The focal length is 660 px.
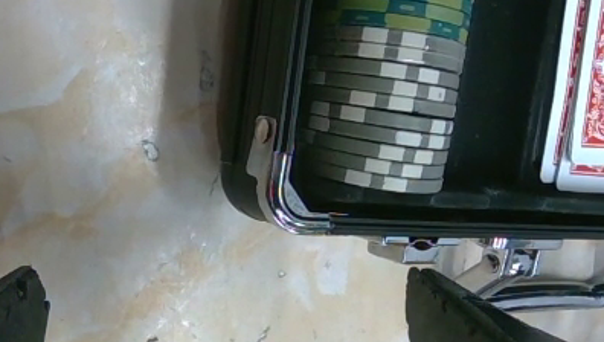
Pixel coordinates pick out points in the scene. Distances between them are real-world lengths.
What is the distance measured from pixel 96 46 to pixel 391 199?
3.18 inches

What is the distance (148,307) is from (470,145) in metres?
0.109

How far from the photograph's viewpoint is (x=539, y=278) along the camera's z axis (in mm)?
270

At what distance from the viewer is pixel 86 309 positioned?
0.165 metres

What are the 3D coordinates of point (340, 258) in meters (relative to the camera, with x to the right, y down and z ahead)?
(0.012, 0.028, 0.212)

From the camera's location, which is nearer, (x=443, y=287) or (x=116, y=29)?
(x=443, y=287)

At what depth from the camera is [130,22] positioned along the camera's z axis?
16.1 cm

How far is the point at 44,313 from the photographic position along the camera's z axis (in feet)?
0.468

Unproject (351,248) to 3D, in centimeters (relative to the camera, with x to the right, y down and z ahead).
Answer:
(1.5, 2.5, 21.3)

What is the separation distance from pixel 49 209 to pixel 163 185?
0.031 meters

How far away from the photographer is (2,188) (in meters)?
0.149

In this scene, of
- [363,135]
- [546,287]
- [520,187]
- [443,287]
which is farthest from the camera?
[546,287]

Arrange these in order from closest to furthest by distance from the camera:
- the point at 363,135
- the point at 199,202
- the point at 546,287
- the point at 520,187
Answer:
the point at 363,135
the point at 199,202
the point at 520,187
the point at 546,287

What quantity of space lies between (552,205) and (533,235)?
0.035 feet

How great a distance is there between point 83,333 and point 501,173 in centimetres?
13.4

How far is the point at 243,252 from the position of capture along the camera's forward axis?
0.191 metres

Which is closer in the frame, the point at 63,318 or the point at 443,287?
the point at 443,287

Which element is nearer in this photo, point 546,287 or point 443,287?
point 443,287

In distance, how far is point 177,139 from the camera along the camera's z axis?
0.173 metres

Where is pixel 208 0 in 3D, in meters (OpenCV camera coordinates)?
(-0.025, -0.044, 0.173)

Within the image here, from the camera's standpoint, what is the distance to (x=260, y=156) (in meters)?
0.155

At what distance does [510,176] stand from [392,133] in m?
0.074

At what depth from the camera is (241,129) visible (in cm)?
16.4
